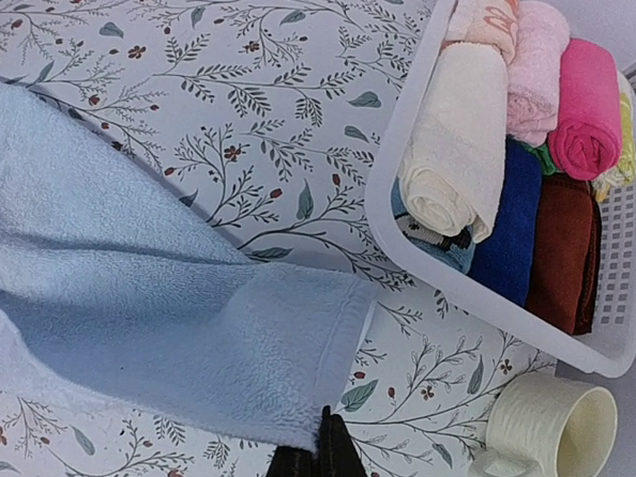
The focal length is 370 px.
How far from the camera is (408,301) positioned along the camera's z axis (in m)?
0.282

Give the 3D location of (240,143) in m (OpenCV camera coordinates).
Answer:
(-0.061, -0.075, 0.278)

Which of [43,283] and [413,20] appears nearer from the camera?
[43,283]

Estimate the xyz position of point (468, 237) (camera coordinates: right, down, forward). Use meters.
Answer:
(0.097, 0.000, 0.223)

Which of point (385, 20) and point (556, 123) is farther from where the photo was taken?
point (385, 20)

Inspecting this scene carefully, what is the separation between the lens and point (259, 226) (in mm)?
268

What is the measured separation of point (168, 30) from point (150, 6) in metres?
0.045

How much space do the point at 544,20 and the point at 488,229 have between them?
0.235 m

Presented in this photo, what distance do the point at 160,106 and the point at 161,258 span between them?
12.9 centimetres

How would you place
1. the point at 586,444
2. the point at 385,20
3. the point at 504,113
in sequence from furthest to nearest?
the point at 385,20
the point at 586,444
the point at 504,113

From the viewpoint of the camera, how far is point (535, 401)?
23.8 cm

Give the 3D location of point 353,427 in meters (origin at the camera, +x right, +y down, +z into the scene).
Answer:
(0.028, 0.143, 0.251)

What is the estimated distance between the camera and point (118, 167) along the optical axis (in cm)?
24.4

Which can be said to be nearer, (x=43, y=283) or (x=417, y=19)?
(x=43, y=283)

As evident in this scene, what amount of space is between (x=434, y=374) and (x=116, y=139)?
320 mm

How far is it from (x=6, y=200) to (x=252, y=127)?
0.217 metres

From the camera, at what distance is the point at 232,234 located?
10.32 inches

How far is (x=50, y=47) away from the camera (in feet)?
0.839

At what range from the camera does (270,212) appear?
0.272 metres

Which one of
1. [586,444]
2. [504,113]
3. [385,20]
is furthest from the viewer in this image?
[385,20]

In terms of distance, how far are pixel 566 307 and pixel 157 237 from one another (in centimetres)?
31.4

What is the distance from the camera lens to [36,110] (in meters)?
0.240

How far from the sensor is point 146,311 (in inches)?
9.00
